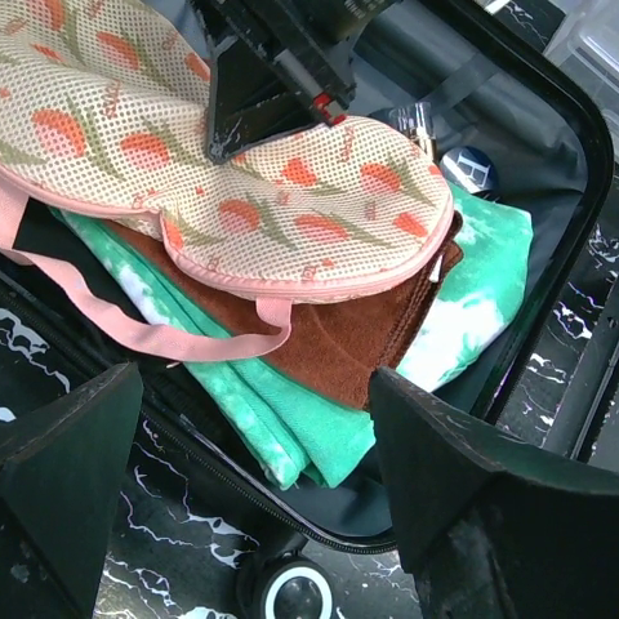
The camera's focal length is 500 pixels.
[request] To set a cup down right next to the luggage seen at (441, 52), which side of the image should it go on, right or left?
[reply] Right.
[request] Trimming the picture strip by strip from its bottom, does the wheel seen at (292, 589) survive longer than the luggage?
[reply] No.
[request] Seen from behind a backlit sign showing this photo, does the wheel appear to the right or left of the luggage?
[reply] Right.
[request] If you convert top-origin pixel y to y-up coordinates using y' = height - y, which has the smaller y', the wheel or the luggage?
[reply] The wheel.
